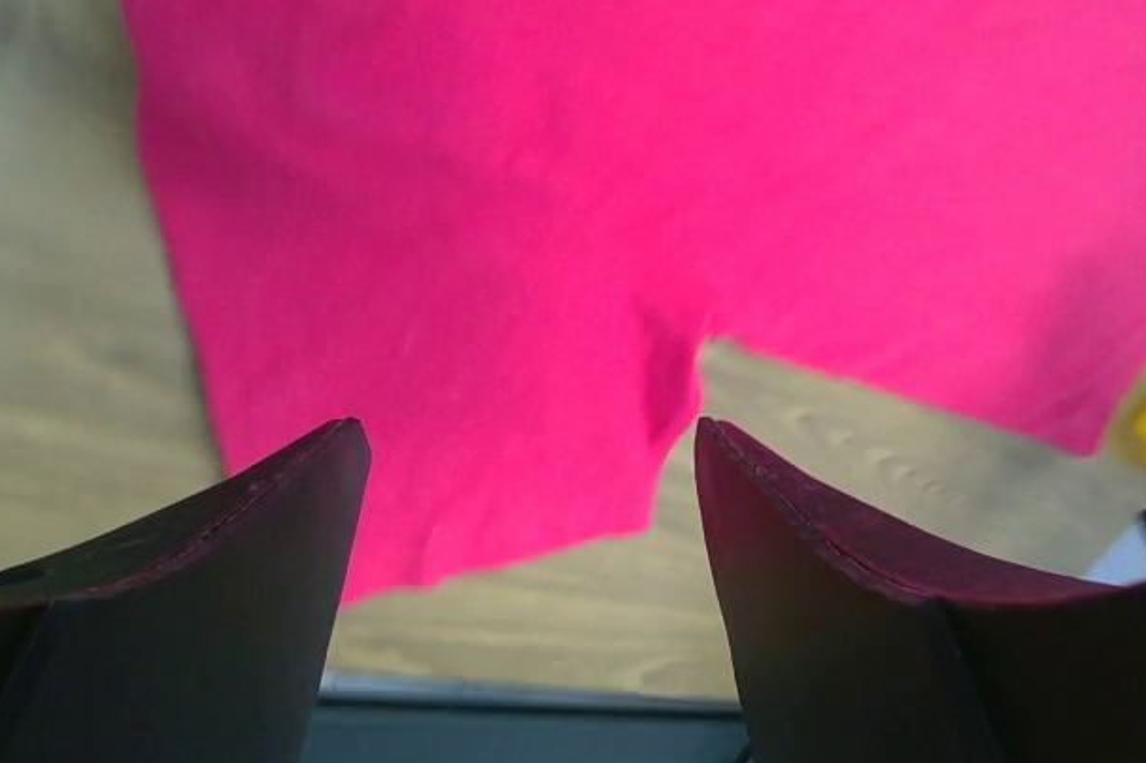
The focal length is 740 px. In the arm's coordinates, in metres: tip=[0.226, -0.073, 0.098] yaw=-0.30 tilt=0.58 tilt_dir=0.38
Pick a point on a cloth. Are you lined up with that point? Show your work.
Cloth: at (488, 150)
Spot straight below the gripper: (402, 271)
Gap right in the image ≈ 0.028 m
Gap up in the image ≈ 0.032 m
Image right, in the arm's axes = (cos(yaw), sin(yaw)) = (cos(-0.30), sin(-0.30)) = (0.955, -0.296)
Image up, in the arm's axes = (-sin(yaw), cos(yaw)) = (0.296, 0.955)
Move = gap right × image right + gap up × image up = 0.028 × (0.955, -0.296) + 0.032 × (0.296, 0.955) = (0.036, 0.022) m
Target = tip + move = (0.226, -0.073) + (0.036, 0.022) = (0.262, -0.051) m
Length of the move = √(0.036² + 0.022²) = 0.042 m
Lined up (within 0.02 m)? 0.042 ≥ 0.02, so no
